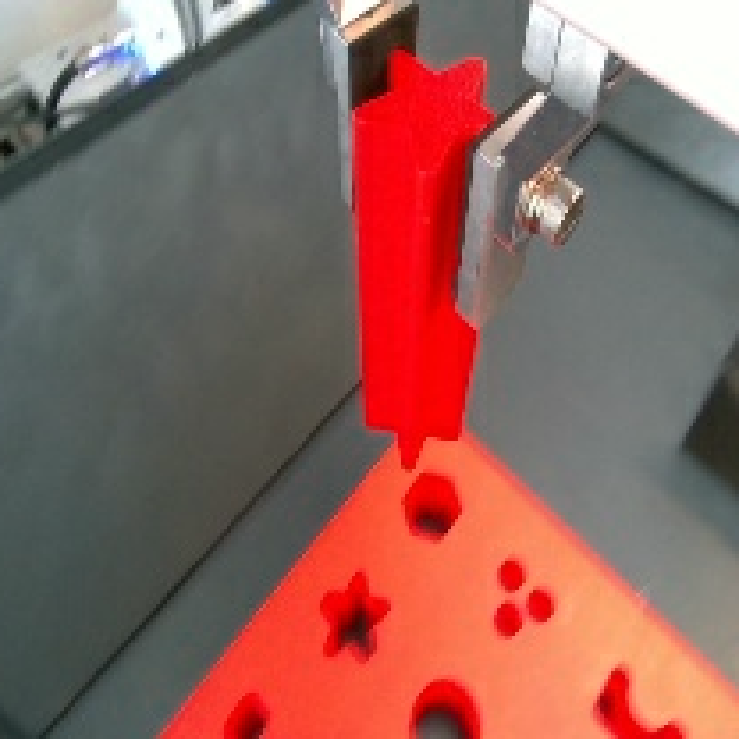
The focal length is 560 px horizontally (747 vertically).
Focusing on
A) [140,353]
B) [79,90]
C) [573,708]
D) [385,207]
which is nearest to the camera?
[385,207]

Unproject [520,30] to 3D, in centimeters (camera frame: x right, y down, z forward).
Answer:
(14.7, -24.8, 52.6)

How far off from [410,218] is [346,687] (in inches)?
9.26

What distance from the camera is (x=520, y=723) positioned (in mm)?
291

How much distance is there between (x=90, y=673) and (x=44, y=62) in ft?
1.90

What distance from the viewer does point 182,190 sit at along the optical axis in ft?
1.23

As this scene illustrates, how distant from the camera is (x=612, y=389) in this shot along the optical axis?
442mm

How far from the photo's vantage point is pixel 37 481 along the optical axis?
0.34 meters

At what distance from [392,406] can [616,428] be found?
1.028ft

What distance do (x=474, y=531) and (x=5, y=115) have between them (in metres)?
0.69

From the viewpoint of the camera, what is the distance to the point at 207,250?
384 millimetres

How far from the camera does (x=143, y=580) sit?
0.37 meters

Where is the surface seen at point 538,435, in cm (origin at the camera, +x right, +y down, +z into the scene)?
(13.0, 3.8, 42.6)

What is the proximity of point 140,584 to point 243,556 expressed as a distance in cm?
6.6

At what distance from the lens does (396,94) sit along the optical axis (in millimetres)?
129

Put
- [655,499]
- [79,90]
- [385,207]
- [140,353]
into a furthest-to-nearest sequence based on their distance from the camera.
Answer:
[79,90]
[655,499]
[140,353]
[385,207]

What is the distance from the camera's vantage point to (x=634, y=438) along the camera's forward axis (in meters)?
0.42

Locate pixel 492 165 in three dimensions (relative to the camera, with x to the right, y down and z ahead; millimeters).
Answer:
(23, -29, 102)

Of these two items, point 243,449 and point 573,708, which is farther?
point 243,449

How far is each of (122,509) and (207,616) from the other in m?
0.08

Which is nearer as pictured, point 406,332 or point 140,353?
point 406,332

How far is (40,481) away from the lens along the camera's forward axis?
338mm
